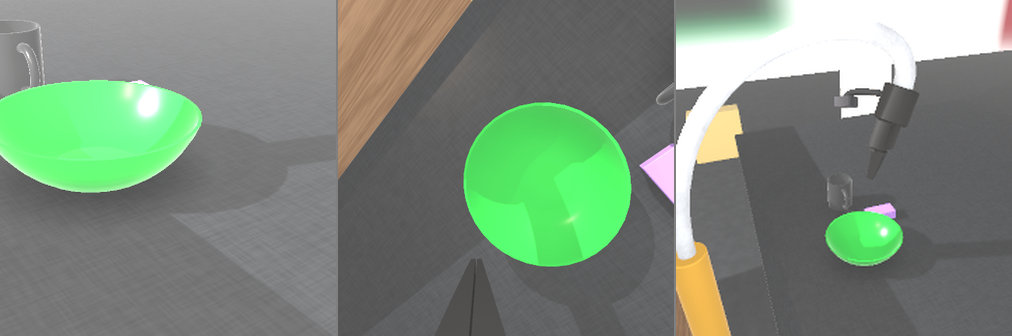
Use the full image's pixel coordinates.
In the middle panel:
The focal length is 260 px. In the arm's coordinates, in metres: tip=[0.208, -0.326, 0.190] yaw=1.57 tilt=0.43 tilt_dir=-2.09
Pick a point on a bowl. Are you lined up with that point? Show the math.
Bowl: pixel (547, 184)
Spot straight below the gripper: (542, 191)
Error right in the picture: about 0.005 m
Error up in the picture: about 0.009 m
Picture right, in the arm's axes = (cos(yaw), sin(yaw)) = (cos(1.57), sin(1.57)) = (0.001, 1.000)
Picture up, in the arm's axes = (-sin(yaw), cos(yaw)) = (-1.000, 0.001)
Move = error right * picture right + error up * picture up = 0.005 * (0.001, 1.000) + 0.009 * (-1.000, 0.001) = (-0.009, 0.005) m
Target = tip + move = (0.208, -0.326) + (-0.009, 0.005) = (0.199, -0.321) m
Length of the move = sqrt((-0.009)^2 + 0.005^2) = 0.010 m
Lined up (within 0.02 m)? 0.010 < 0.02, so yes
